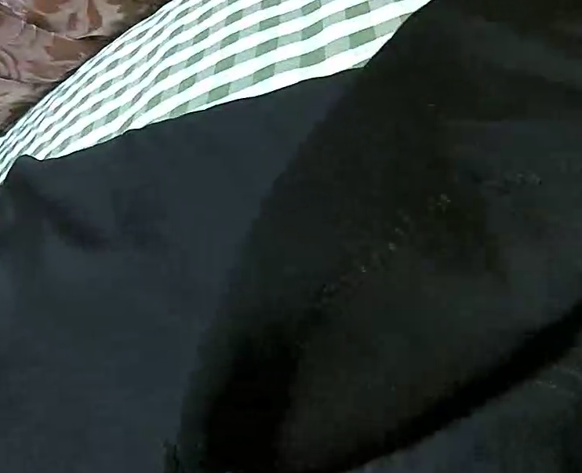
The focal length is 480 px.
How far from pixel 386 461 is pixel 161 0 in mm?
465

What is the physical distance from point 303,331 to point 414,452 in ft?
0.137

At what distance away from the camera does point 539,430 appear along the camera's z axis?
9.4 centimetres

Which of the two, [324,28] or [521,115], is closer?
[521,115]

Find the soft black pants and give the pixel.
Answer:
(431,212)

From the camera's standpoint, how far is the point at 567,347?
0.332 ft

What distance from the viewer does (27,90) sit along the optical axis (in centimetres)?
51.9

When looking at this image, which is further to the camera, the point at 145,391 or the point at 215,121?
the point at 215,121

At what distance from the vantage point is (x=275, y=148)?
0.184 metres

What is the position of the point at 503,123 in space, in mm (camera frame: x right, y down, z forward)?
(66, -37, 137)

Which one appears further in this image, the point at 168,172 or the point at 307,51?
the point at 307,51

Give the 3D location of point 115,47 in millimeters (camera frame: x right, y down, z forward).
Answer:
(-156, -189, 418)

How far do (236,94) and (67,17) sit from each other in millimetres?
300

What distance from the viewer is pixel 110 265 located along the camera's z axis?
0.621ft

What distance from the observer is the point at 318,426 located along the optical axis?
11.2 centimetres

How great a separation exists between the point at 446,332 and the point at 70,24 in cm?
48.2

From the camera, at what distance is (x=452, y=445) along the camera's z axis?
0.101 meters

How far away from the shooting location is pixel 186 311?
0.158 metres
